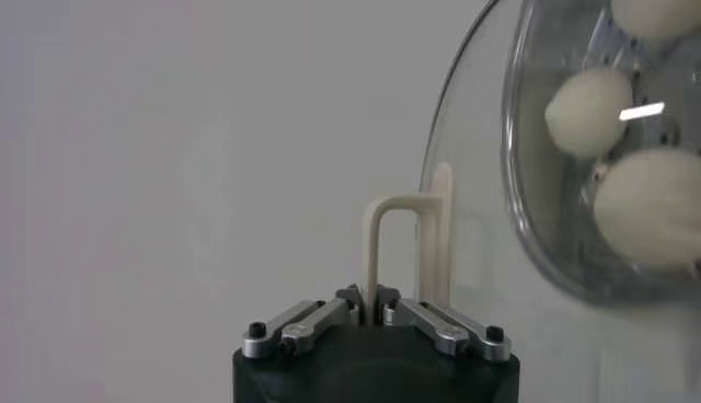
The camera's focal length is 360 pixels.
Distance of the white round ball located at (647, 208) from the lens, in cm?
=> 17.6
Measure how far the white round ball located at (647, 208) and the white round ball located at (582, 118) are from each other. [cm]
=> 13.8
